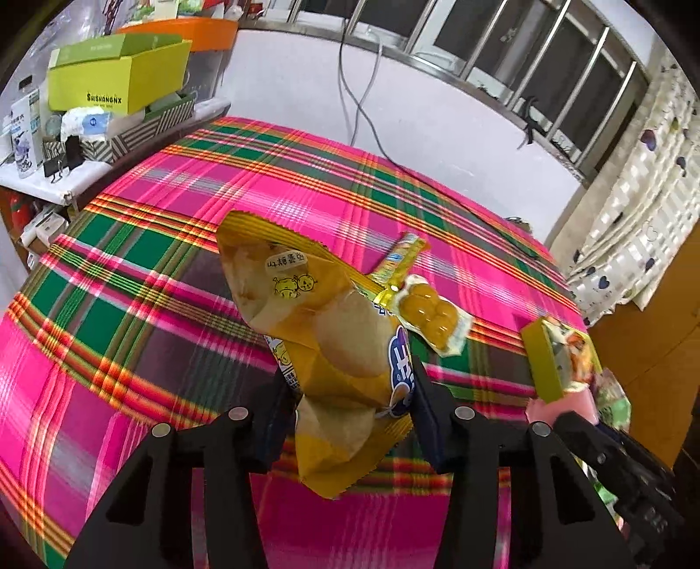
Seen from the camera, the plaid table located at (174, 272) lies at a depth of 6.7 inches.
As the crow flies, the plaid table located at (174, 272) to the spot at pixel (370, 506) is 8.1 inches.
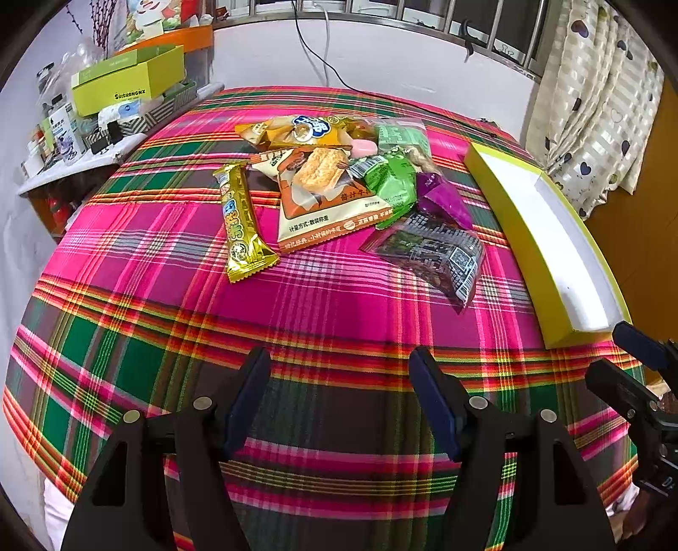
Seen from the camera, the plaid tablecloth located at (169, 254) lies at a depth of 6.9 inches.
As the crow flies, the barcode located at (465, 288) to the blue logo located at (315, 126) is 7.7 inches.
